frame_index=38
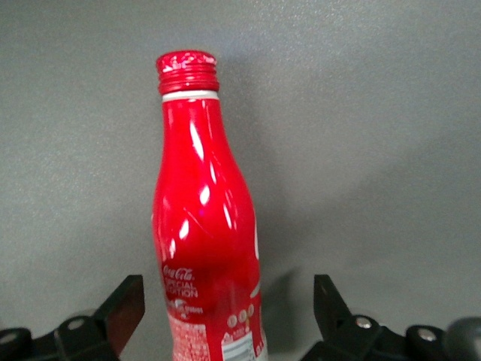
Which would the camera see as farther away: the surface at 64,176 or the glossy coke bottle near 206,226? surface at 64,176
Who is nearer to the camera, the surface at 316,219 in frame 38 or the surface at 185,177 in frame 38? surface at 185,177 in frame 38
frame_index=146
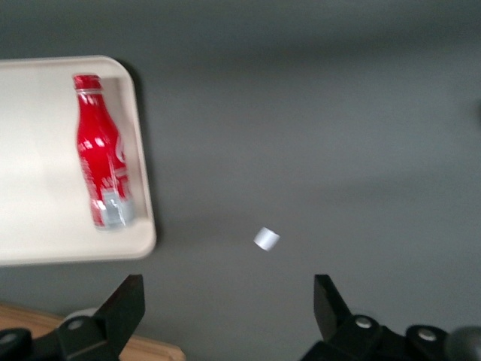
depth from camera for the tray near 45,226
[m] 0.410
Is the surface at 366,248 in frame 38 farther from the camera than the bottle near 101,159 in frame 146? No.
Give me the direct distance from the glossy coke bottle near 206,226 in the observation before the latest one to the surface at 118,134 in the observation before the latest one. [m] 0.086
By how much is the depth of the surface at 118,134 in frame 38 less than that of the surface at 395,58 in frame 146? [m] 0.196
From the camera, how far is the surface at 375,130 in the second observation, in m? 0.384
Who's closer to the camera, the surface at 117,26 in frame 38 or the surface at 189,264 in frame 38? surface at 189,264 in frame 38
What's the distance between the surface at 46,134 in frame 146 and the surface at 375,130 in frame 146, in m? 0.435
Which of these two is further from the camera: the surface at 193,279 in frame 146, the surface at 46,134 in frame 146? surface at 193,279 in frame 146
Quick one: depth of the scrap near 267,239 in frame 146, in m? 0.422
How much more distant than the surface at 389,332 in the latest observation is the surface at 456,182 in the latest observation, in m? 0.306
